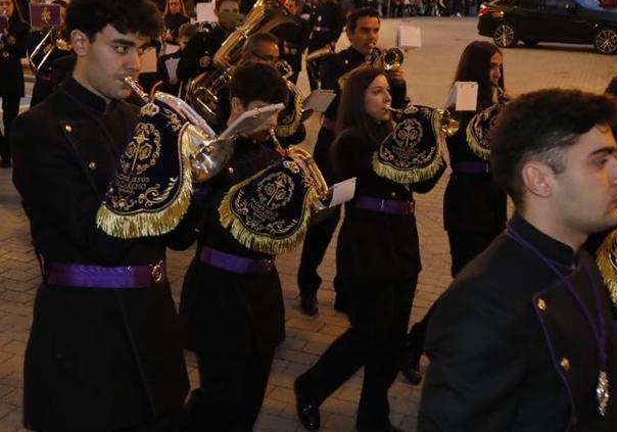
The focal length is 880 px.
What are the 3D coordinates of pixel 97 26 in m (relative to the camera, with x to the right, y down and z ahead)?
(-0.67, -0.60, 2.73)

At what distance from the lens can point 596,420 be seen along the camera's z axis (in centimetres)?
218

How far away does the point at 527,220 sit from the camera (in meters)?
2.24

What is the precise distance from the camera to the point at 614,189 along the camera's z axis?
2229 mm

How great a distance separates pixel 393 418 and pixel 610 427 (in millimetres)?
2766

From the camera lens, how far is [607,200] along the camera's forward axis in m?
2.20

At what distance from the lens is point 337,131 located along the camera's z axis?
15.8 feet

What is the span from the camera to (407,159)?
450 cm

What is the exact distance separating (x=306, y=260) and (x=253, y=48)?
5.52 ft

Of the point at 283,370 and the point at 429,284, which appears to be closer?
the point at 283,370

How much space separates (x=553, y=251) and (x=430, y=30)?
3038 centimetres

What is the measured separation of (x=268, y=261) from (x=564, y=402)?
74.0 inches

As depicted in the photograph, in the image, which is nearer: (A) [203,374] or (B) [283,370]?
(A) [203,374]

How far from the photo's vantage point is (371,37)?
707cm

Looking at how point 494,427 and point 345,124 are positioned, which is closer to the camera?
point 494,427

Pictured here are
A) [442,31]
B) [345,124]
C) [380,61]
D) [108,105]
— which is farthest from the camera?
[442,31]

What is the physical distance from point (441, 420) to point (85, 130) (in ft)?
4.68

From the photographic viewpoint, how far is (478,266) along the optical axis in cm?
217

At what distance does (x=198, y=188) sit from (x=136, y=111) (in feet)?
1.23

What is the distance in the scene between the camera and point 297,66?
1196 cm

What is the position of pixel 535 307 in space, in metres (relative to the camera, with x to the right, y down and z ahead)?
(0.53, 0.21, 2.08)

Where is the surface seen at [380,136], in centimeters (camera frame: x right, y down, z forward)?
(38, -42, 463)

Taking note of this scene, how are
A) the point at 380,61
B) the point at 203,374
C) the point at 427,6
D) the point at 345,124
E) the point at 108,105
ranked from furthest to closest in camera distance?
the point at 427,6
the point at 380,61
the point at 345,124
the point at 203,374
the point at 108,105
